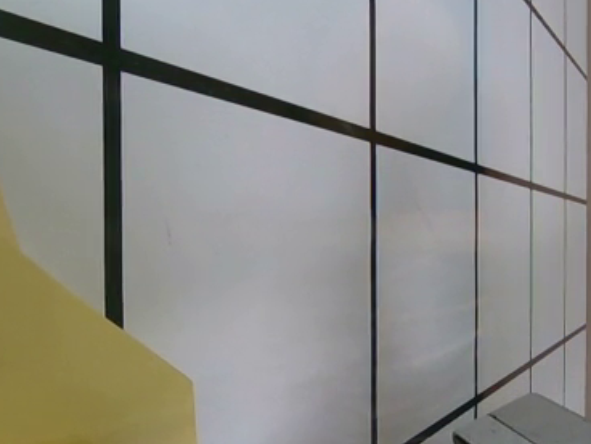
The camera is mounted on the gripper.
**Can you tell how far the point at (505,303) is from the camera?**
12.3 in

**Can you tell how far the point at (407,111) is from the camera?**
8.5 in

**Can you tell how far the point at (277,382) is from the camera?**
5.8 in

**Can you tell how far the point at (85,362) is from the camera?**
3.9 in

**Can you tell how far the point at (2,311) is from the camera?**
3.4 in

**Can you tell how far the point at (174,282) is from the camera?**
4.7 in

